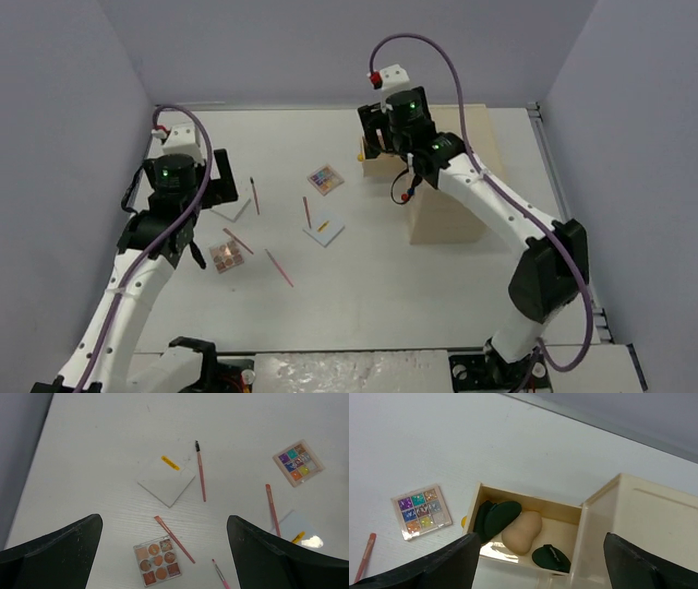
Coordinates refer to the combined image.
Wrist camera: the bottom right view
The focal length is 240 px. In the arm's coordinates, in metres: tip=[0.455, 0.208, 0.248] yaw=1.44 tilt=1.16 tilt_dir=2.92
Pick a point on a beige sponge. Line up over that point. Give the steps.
Beige sponge: at (521, 532)
Where the gripper would land: (519, 556)
Error right in the image ≈ 0.000 m
Error up in the image ≈ 0.025 m
Image right, in the arm's axes = (cos(yaw), sin(yaw)) = (cos(1.44), sin(1.44)) = (0.130, 0.991)
Image up, in the arm's axes = (-sin(yaw), cos(yaw)) = (-0.991, 0.130)
Move = error right × image right + error up × image up = 0.000 × (0.130, 0.991) + 0.025 × (-0.991, 0.130) = (-0.025, 0.003) m
Target = tip + move = (0.455, 0.208) + (-0.025, 0.003) = (0.430, 0.211) m
Length of the move = √((-0.025)² + 0.003²) = 0.025 m
Lined up already (within 0.02 m)? 0.025 ≥ 0.02, so no
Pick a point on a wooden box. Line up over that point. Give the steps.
Wooden box: at (663, 530)
Where the gripper would land: (519, 556)
Error right in the image ≈ 0.093 m
Error up in the image ≈ 0.008 m
Image right, in the arm's axes = (cos(yaw), sin(yaw)) = (cos(1.44), sin(1.44)) = (0.130, 0.991)
Image up, in the arm's axes = (-sin(yaw), cos(yaw)) = (-0.991, 0.130)
Move = error right × image right + error up × image up = 0.093 × (0.130, 0.991) + 0.008 × (-0.991, 0.130) = (0.004, 0.093) m
Target = tip + move = (0.455, 0.208) + (0.004, 0.093) = (0.459, 0.301) m
Length of the move = √(0.004² + 0.093²) = 0.093 m
Lined up already (within 0.02 m)? 0.093 ≥ 0.02, so no
